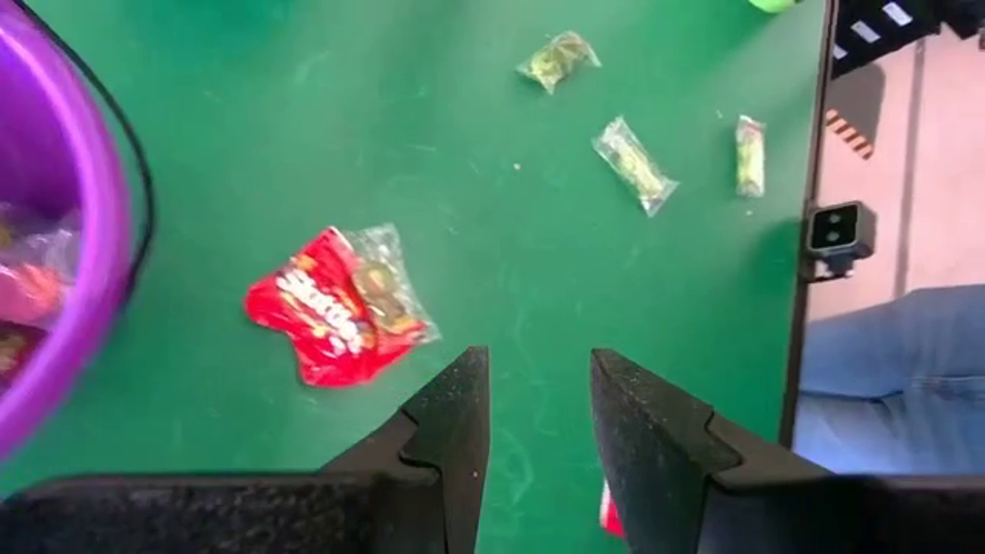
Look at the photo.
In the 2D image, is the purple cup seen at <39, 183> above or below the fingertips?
above
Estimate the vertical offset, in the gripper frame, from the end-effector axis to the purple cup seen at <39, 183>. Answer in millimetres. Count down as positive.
-22
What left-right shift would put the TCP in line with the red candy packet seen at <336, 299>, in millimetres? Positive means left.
99
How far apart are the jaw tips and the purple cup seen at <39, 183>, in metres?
0.244
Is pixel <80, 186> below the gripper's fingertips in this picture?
no
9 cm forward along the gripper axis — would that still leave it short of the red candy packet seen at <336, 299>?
yes
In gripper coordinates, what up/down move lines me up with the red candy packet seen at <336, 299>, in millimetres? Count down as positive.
48
